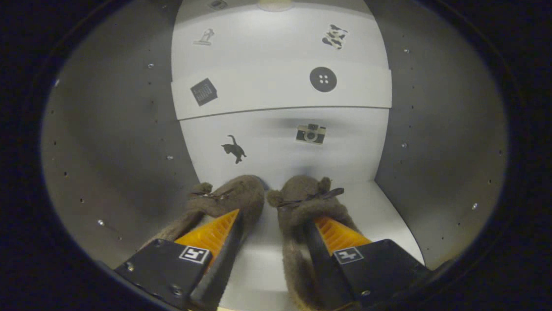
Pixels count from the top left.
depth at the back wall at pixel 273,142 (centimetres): 23.4
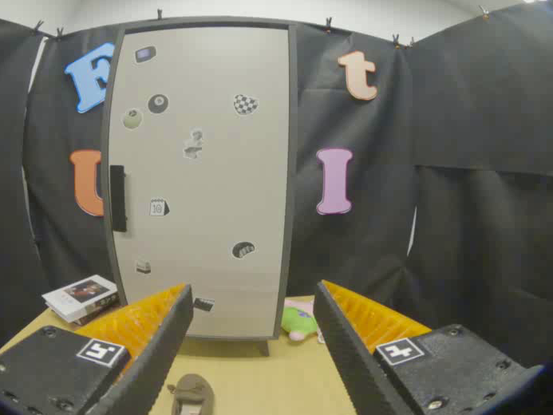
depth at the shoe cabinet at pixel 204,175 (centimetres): 46.5
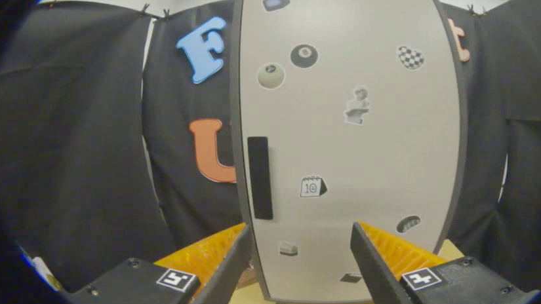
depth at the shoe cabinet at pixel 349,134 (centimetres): 28.8
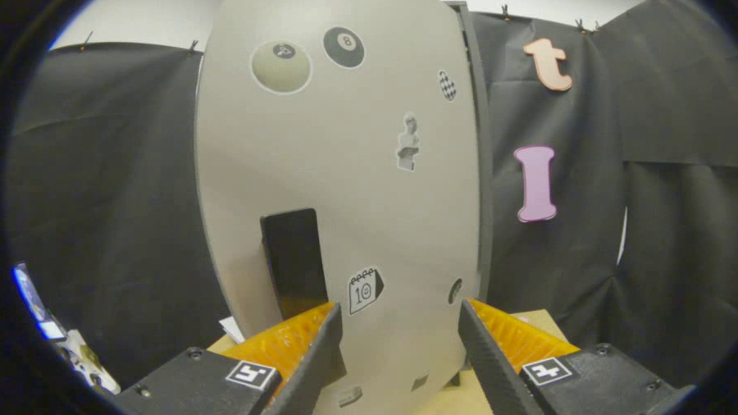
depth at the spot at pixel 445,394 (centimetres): 47.5
